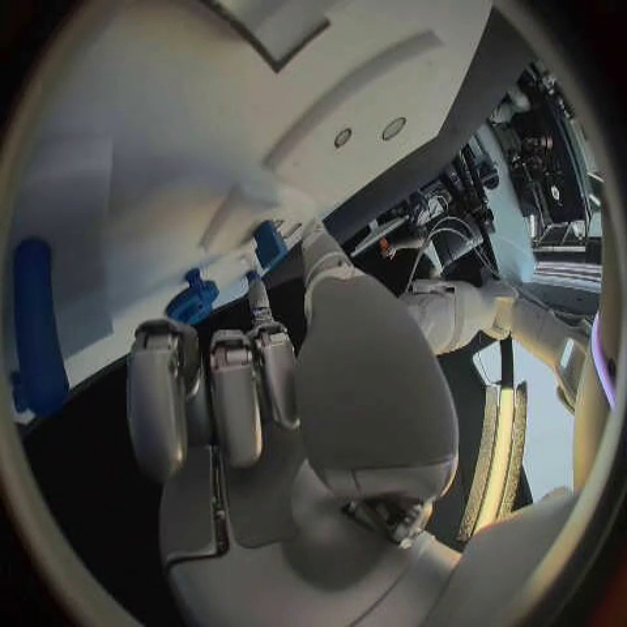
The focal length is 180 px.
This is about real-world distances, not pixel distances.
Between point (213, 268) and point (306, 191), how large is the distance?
0.342ft

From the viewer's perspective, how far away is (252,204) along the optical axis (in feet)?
0.34

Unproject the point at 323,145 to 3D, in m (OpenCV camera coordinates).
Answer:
(0.009, -0.080, 0.087)

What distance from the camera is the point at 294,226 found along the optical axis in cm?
18.3

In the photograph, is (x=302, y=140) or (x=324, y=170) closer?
(x=302, y=140)

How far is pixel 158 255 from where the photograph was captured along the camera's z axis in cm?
8.1

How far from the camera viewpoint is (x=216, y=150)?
0.185 feet

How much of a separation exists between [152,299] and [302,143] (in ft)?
0.48

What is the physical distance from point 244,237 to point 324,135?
3.46 inches

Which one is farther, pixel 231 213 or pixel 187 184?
pixel 231 213

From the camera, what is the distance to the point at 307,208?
16.3cm

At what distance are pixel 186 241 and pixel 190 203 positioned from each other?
0.03 m

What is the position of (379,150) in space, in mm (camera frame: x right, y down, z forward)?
(63, -115, 123)

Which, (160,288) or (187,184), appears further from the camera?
(160,288)

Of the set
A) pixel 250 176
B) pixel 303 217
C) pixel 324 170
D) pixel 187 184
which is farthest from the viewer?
pixel 303 217

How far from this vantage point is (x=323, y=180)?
0.13m

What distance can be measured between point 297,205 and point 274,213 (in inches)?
0.94

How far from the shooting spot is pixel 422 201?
94.4 cm

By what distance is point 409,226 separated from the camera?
1275 mm

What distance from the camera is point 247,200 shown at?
97mm

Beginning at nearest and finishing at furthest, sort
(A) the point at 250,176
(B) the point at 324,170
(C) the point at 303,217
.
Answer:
(A) the point at 250,176 < (B) the point at 324,170 < (C) the point at 303,217

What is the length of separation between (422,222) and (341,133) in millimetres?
1434

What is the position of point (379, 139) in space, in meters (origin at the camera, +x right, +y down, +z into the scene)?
(0.055, -0.107, 0.104)
